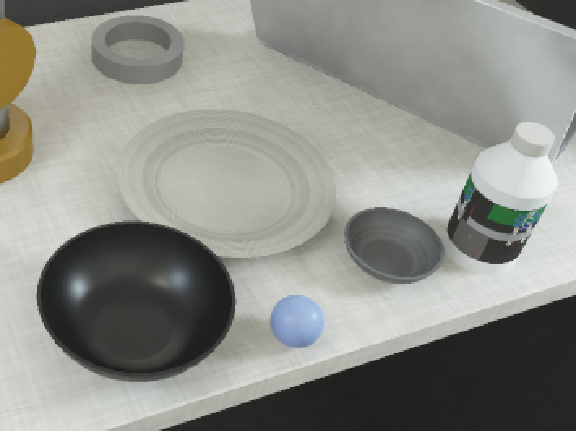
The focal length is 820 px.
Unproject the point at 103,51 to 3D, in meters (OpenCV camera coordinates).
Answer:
(-0.205, -0.184, 0.892)

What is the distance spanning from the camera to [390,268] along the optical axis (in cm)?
76.0

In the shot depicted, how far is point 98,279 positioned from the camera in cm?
67.6

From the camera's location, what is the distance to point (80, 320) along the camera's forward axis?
651 mm

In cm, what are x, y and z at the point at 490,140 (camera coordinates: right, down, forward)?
(20.5, -7.9, 89.9)

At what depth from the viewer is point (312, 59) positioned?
0.959m

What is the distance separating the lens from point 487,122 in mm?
873

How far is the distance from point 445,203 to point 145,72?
342 millimetres

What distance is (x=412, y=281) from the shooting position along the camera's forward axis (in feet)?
2.390

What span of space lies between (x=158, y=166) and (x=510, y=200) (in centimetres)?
31.7

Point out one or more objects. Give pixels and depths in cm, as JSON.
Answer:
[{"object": "laptop", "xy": [416, 36], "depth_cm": 81.2}, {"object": "plate", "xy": [227, 182], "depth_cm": 80.3}, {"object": "bowl", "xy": [393, 245], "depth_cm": 78.1}]

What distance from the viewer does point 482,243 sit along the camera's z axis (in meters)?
0.757

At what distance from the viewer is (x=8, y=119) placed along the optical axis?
749mm
